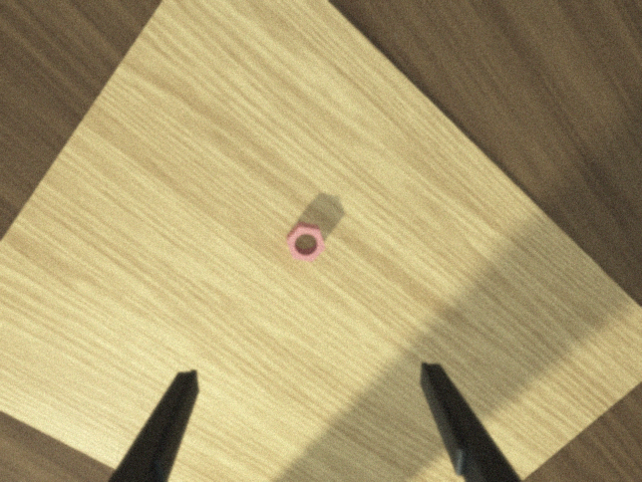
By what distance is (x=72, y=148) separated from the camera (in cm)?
19.1

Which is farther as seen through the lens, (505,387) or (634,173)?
(505,387)

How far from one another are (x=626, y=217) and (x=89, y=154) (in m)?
0.258

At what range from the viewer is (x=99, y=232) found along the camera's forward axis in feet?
0.672

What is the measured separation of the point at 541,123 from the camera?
204 millimetres

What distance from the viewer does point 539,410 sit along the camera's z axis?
10.22 inches

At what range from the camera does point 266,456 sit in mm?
256

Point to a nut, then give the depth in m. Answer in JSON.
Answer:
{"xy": [311, 251], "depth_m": 0.210}

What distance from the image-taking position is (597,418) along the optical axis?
0.267 m

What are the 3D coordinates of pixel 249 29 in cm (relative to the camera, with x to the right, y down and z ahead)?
(-2.9, -8.6, 18.1)

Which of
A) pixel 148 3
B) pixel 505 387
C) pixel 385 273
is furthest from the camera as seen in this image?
pixel 505 387

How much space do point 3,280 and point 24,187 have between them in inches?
1.89

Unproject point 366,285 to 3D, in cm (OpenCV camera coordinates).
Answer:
(2.3, 2.3, 22.4)

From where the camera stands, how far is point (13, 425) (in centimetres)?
23.8

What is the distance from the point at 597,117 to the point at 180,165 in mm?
193

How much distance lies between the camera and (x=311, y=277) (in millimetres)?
220

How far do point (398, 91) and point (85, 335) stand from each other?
0.192 m

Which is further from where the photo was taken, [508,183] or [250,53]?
[508,183]
